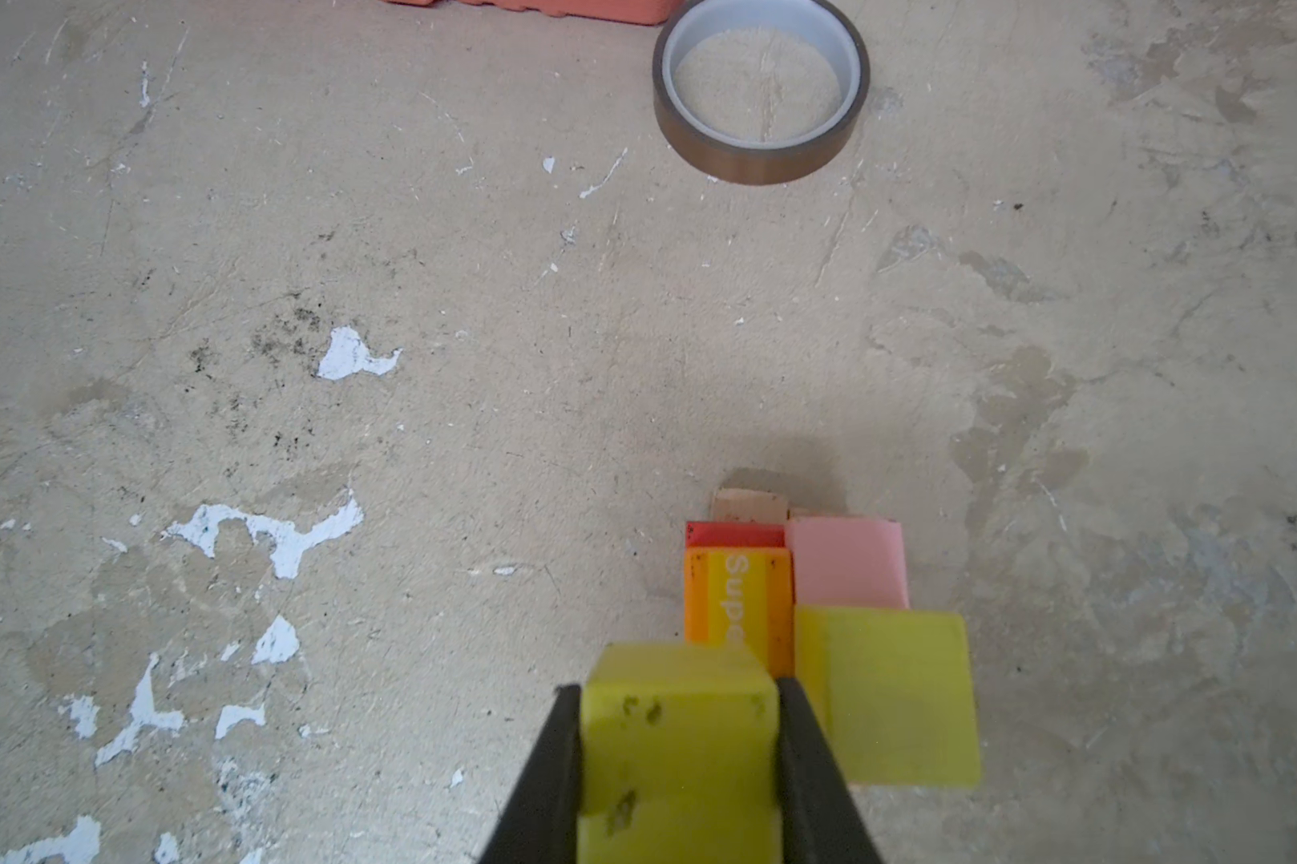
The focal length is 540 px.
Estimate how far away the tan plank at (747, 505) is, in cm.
18.0
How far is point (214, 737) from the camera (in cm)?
17.4
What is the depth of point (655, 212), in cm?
22.8
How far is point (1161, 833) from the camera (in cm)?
16.4
